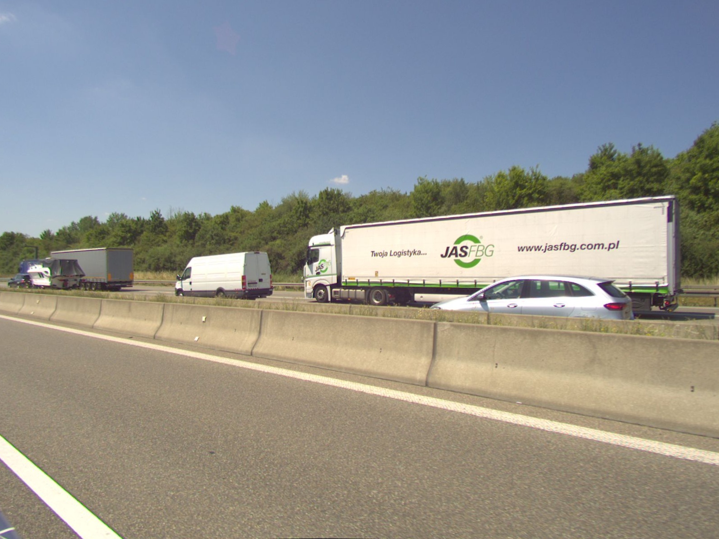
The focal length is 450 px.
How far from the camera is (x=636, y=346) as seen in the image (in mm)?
4694

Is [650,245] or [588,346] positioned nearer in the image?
[588,346]

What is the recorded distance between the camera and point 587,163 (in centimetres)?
3970

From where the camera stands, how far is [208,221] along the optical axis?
251ft

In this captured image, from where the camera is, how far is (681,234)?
14.7 meters

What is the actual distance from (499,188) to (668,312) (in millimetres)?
36234

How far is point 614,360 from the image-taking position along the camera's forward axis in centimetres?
477

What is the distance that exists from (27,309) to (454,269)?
1678 centimetres

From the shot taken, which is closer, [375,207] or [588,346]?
[588,346]

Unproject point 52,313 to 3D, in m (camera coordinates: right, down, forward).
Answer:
(-10.31, 1.44, 14.32)

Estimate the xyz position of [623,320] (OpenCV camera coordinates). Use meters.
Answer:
(4.35, 0.83, 7.80)

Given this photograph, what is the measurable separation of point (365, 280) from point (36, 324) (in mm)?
13600

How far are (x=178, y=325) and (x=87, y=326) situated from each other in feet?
14.9

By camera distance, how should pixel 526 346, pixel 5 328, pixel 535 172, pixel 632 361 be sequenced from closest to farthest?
pixel 632 361 < pixel 526 346 < pixel 5 328 < pixel 535 172

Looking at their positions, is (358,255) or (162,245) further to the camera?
(162,245)

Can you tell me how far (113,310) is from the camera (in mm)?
11755

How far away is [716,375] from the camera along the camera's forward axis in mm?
4292

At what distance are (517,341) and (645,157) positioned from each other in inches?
1507

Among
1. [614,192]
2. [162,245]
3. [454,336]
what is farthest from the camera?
[162,245]

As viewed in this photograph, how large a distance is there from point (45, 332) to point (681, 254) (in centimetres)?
1877

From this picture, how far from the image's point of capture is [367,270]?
21.9 m

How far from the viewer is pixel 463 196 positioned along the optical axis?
156 feet

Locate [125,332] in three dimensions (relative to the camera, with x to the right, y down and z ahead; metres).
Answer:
(-5.86, 1.54, 10.82)
